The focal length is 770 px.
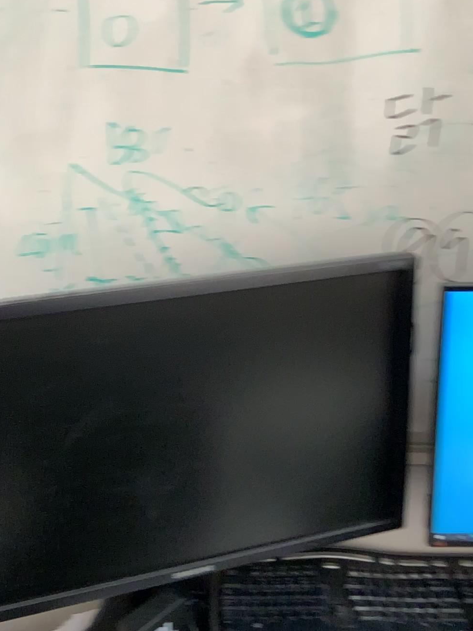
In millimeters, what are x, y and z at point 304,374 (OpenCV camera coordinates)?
(78, 67, 891)

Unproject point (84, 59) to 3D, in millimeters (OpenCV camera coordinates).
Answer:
(-183, -306, 896)

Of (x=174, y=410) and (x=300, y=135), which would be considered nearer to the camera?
(x=174, y=410)

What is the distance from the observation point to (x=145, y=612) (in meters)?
0.97

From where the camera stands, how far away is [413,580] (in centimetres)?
108

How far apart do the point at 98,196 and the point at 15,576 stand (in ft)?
1.48

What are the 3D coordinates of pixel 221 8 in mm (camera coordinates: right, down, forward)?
(-18, -357, 873)

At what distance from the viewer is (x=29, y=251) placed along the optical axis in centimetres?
99

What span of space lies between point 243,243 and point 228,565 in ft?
1.32

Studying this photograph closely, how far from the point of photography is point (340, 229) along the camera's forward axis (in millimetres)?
977

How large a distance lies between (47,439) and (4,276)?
28 cm

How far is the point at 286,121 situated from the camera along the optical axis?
926 millimetres

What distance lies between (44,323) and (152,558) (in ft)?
1.06

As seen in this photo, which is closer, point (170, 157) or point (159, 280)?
point (159, 280)

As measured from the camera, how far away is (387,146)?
937 mm

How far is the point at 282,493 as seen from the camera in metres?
0.94

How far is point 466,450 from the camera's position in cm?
91

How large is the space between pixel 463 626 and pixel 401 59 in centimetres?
72

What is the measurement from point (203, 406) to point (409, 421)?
36 centimetres

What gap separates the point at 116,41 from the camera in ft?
2.92
